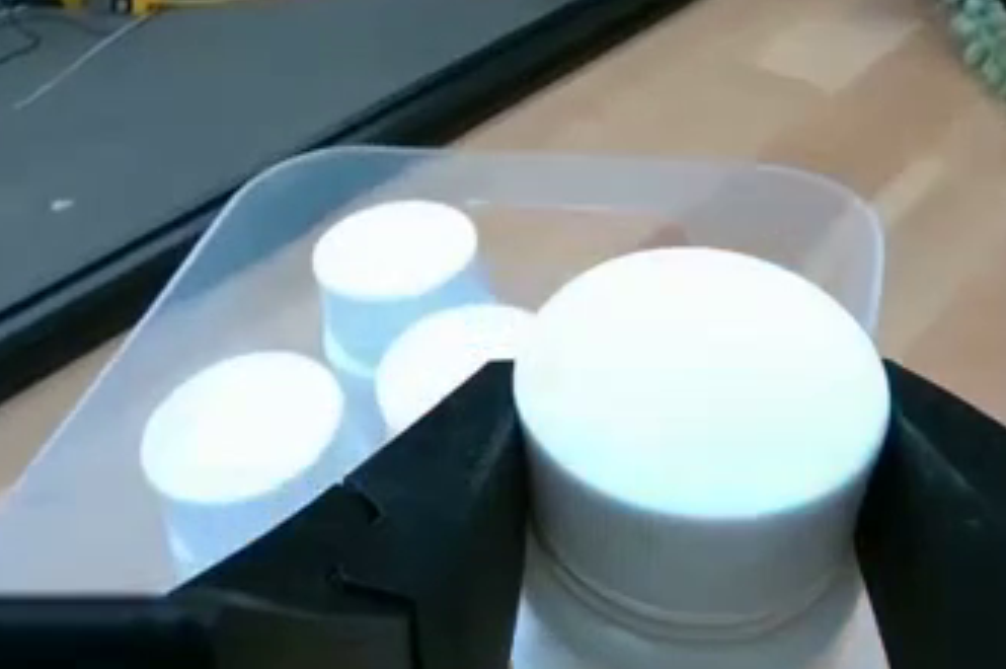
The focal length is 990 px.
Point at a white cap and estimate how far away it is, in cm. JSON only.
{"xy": [700, 375], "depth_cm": 9.5}
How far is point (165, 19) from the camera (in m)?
2.57
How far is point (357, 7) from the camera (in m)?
2.58
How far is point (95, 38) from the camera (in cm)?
250.7
